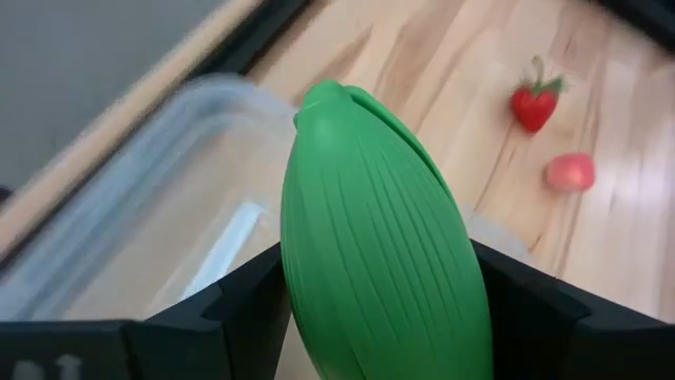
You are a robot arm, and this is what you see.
Input: Fingertips to the strawberry located at x=535, y=95: how far, in centimetres? Reply in plain English.
Output: Distance from the fingertips to the strawberry located at x=535, y=95: 20.7 cm.
Input: Fingertips to the green ribbed pod-shaped toy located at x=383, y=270: how far, in centimetres? Reply in plain English.
Output: Distance from the fingertips to the green ribbed pod-shaped toy: 4.0 cm.
